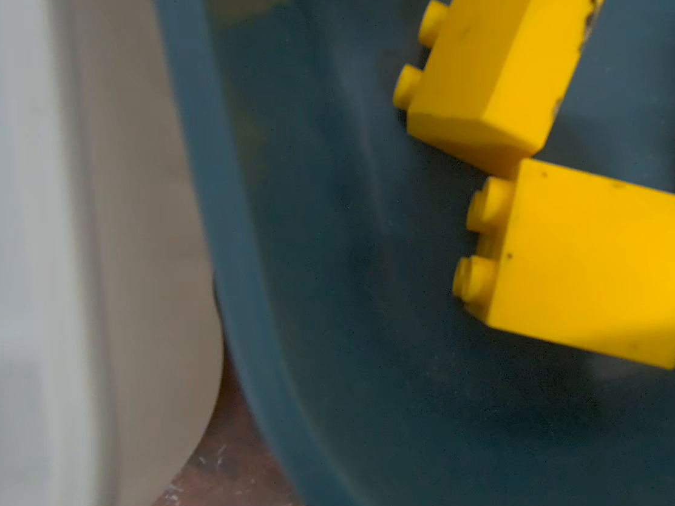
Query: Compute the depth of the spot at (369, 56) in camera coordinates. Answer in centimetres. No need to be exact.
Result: 11 centimetres or so.
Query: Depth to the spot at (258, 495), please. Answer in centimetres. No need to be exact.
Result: Depth: 12 centimetres.
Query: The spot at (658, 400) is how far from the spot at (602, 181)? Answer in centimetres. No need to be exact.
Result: I'd say 6 centimetres.
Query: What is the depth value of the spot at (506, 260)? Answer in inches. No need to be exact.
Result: Roughly 3 inches from the viewpoint.
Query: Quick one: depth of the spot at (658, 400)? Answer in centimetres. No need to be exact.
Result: It's about 9 centimetres away.
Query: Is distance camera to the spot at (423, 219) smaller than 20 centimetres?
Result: Yep
